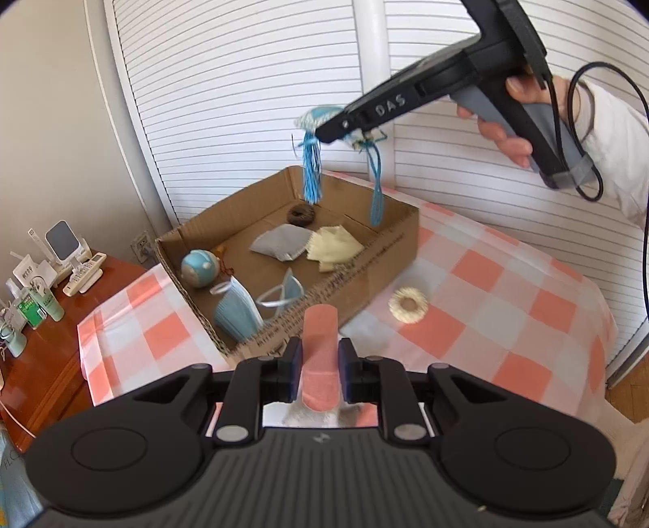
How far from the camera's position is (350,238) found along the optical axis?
376 millimetres

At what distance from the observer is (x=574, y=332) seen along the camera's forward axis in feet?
0.822

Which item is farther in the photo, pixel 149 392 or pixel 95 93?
pixel 95 93

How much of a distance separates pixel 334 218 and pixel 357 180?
15.5cm

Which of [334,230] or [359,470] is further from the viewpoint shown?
[334,230]

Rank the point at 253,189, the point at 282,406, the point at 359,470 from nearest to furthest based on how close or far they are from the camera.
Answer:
the point at 359,470 → the point at 282,406 → the point at 253,189

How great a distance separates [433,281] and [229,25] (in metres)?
0.637

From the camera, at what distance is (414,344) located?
29.2 centimetres

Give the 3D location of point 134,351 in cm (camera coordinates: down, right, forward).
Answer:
(10.0, -23.9, 32.3)

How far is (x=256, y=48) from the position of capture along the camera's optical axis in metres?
0.487

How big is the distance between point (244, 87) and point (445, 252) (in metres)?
0.538

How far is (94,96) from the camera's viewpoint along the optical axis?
0.601 metres

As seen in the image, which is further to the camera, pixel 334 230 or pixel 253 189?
pixel 253 189

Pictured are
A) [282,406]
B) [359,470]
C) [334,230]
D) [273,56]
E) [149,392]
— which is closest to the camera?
[359,470]

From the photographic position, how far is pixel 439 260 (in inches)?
14.64

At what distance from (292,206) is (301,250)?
151mm

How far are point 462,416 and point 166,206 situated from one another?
1108mm

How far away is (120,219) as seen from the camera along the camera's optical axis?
0.836 meters

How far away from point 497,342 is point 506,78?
0.248m

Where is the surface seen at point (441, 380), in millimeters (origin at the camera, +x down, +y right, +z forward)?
(33, 37, 83)

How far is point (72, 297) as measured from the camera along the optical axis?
0.509m

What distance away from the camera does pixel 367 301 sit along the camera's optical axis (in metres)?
0.328

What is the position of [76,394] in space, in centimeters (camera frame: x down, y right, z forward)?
(22.5, -45.5, 38.7)
